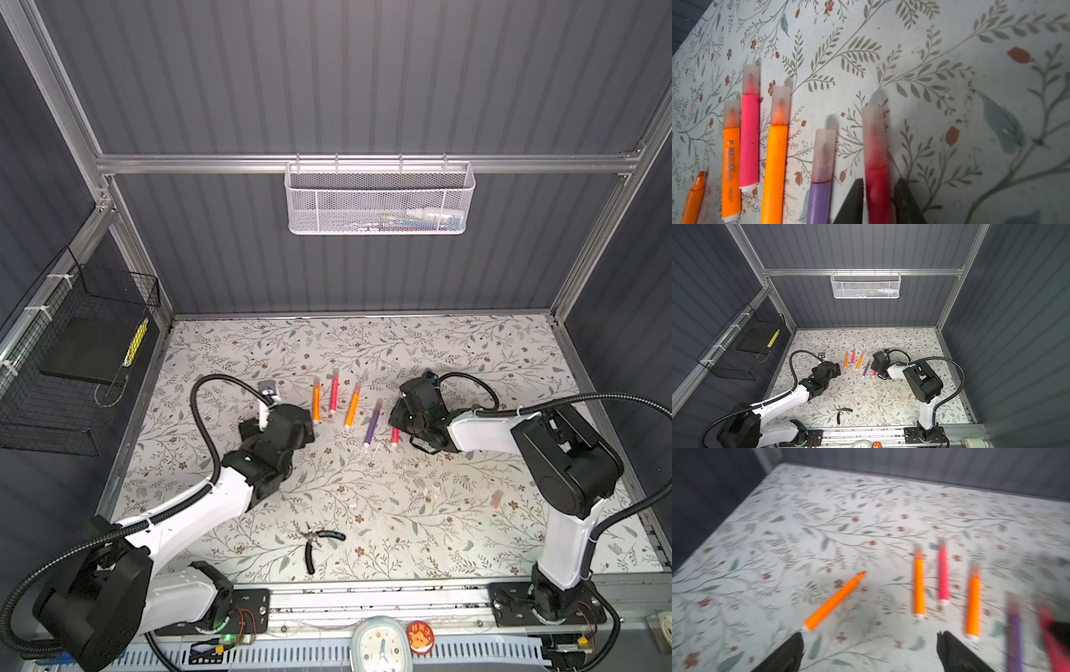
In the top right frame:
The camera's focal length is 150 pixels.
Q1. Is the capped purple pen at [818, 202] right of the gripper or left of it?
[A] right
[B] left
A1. [B]

